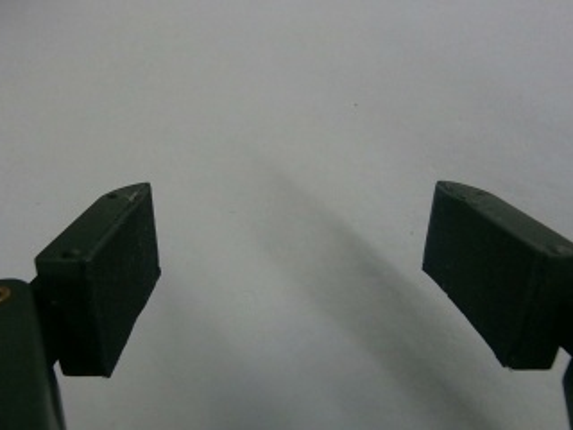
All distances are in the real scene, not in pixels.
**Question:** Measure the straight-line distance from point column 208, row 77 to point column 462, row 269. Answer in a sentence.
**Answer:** My estimate is 14 centimeters.

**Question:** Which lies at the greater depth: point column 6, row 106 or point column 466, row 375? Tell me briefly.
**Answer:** point column 6, row 106

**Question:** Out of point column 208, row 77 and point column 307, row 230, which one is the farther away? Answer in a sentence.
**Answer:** It's point column 208, row 77.

